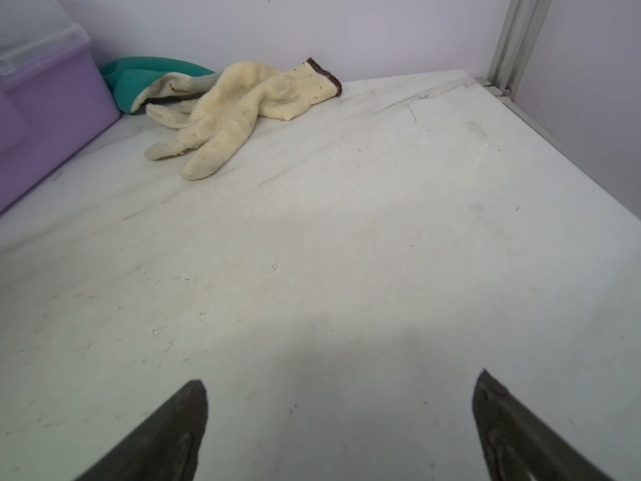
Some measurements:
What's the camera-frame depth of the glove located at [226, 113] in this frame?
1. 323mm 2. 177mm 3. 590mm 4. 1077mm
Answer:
1
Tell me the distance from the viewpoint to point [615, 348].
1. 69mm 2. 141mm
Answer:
2
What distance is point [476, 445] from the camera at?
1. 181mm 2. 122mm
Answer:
2
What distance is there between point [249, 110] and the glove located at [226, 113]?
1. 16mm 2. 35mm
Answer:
2
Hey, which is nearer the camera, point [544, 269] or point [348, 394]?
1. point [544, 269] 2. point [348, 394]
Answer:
2
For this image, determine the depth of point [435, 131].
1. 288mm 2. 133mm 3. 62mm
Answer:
1
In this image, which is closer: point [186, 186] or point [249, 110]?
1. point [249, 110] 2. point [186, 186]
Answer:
2
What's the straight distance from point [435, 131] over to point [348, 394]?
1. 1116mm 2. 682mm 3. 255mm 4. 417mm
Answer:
3
